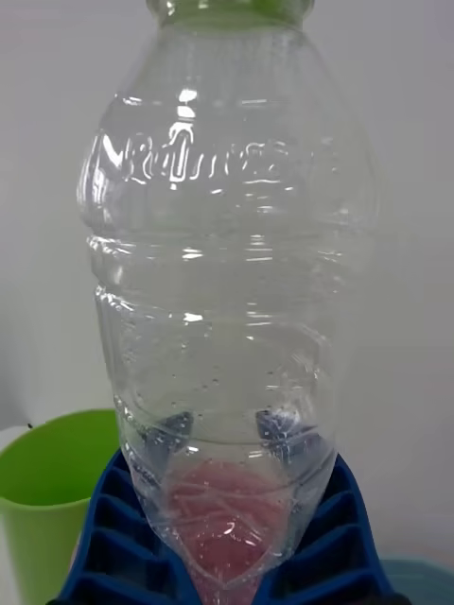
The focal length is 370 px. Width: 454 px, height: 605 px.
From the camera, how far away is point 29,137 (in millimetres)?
612

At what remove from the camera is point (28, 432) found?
41.8 cm

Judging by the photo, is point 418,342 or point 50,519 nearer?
point 50,519

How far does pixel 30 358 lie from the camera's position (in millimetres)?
770

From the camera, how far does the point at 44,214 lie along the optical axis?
637 mm

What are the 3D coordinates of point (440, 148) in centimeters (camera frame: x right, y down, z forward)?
(25.5, -18.4, 43.1)

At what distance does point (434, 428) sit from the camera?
52.0cm

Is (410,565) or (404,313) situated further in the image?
(404,313)

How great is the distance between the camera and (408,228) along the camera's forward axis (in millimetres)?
459

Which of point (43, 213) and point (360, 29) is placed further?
point (43, 213)

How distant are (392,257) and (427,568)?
340 millimetres

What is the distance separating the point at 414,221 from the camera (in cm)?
45.6

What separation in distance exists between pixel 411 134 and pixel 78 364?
0.65 meters

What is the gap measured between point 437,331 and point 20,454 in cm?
52.7

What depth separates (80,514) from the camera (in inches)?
12.45

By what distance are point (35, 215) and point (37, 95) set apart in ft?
0.63

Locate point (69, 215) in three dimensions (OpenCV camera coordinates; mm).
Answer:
(-252, -148, 607)

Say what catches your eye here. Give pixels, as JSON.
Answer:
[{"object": "bottle", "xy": [227, 264]}]
